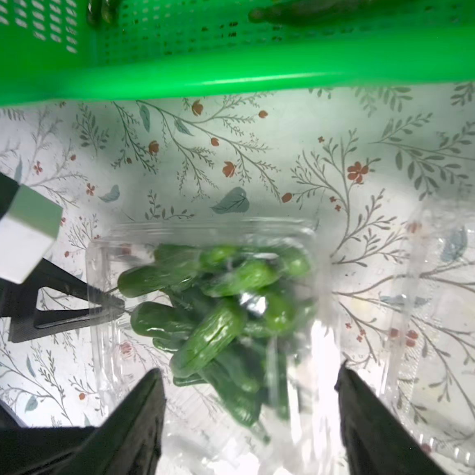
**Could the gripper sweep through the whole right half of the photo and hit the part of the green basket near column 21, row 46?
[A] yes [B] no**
B

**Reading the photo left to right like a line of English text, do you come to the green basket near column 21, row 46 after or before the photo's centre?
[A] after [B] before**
B

